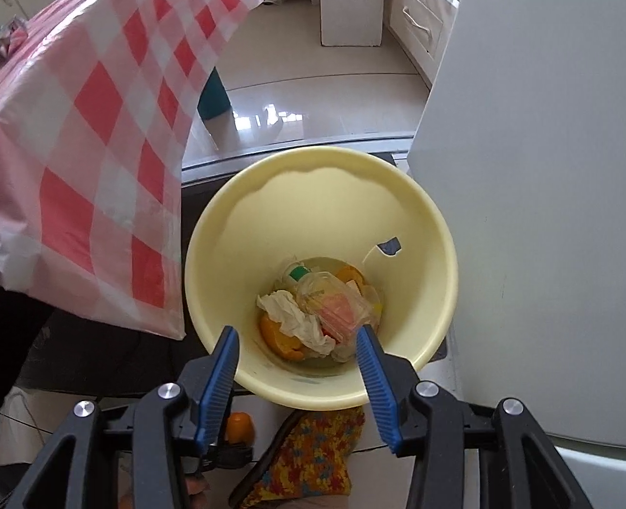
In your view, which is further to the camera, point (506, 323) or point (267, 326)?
point (267, 326)

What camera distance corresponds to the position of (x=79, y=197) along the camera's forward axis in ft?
0.481

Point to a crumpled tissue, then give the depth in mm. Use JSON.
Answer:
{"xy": [298, 319], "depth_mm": 376}

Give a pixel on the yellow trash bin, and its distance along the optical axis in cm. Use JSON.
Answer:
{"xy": [436, 276], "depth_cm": 24.6}

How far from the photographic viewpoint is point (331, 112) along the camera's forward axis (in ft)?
2.014

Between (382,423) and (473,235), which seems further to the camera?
(473,235)

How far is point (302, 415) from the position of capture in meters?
0.361

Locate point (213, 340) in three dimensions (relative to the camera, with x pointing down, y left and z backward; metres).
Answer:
(0.061, 0.071, -0.199)

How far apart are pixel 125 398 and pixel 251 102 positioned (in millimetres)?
682

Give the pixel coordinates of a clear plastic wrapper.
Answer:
(337, 309)

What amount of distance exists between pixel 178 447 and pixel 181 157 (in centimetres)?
36.2

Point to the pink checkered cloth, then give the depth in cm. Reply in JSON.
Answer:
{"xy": [71, 150], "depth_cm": 13.7}

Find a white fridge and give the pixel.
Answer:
(564, 179)

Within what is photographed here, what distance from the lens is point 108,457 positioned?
5.3cm

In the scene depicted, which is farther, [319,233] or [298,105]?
[298,105]

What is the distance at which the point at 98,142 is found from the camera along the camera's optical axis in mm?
168

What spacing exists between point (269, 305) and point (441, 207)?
26.5 centimetres

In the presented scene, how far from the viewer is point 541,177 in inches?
7.02

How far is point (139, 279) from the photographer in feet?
0.704

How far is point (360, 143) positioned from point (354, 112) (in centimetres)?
9.6

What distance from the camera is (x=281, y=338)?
0.373 metres

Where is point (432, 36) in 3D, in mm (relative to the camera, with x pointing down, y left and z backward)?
(-451, -253, -459)

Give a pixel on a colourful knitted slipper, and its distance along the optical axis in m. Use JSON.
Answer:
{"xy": [303, 459], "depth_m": 0.312}
